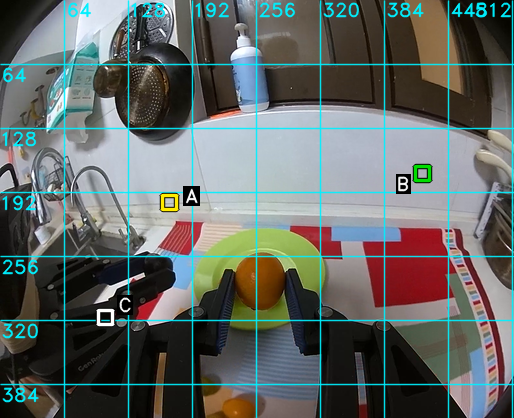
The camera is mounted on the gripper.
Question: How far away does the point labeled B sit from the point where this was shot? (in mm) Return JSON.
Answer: {"result_mm": 286}

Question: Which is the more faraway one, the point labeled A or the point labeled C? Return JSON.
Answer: {"result": "point labeled A"}

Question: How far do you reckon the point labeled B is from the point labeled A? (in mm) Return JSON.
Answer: {"result_mm": 596}

